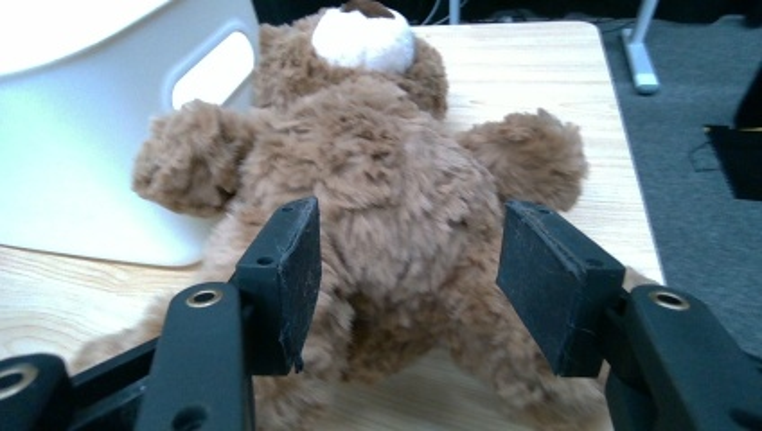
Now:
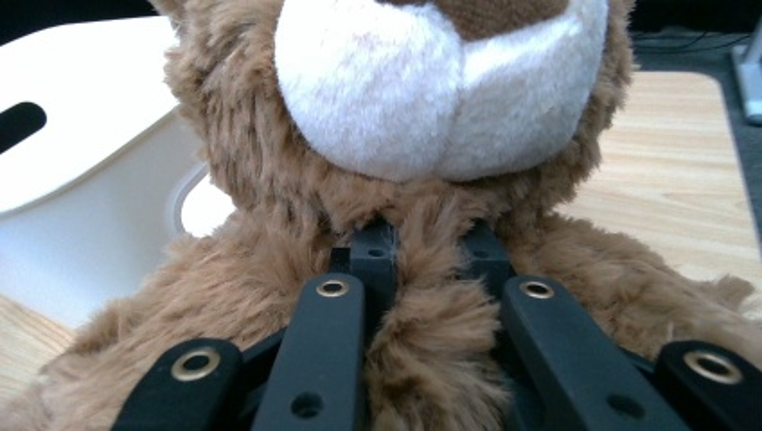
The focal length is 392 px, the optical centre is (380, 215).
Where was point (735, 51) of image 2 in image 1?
[624, 33]
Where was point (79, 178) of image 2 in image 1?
[98, 44]
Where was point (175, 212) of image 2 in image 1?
[168, 94]
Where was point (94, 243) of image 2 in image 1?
[107, 108]
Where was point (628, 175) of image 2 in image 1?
[532, 93]
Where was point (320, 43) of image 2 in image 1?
out of view
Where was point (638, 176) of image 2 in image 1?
[540, 94]
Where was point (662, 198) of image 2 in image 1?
[557, 106]
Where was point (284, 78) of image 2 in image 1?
out of view
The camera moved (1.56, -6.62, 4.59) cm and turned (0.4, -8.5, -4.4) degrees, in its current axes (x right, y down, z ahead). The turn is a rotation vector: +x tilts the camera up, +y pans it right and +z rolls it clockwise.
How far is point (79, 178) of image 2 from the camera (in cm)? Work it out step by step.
Match in image 1: (98, 44)
Lens distortion: small
Without the rotation = (98, 44) rotated by (-0.4, 8.5, 4.4) degrees = (191, 44)
Disparity in y = 44 - 178 = -134 px
Pixels from centre = 44 - 215 = -171 px
Depth = (focal length × move down - pixels from centre × move ahead) / disparity = (392 × (-6.62) - (-171) × 4.59) / (-134) = (-2595.04 - (-784.89)) / (-134) = -1810.15 / (-134) = 13.5 cm
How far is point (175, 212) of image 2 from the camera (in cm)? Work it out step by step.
Match in image 1: (168, 94)
Lens distortion: small
Without the rotation = (168, 94) rotated by (-0.4, 8.5, 4.4) degrees = (247, 92)
Disparity in y = 92 - 212 = -120 px
Pixels from centre = 92 - 215 = -123 px
Depth = (focal length × move down - pixels from centre × move ahead) / disparity = (392 × (-6.62) - (-123) × 4.59) / (-120) = (-2595.04 - (-564.57)) / (-120) = -2030.47 / (-120) = 16.9 cm
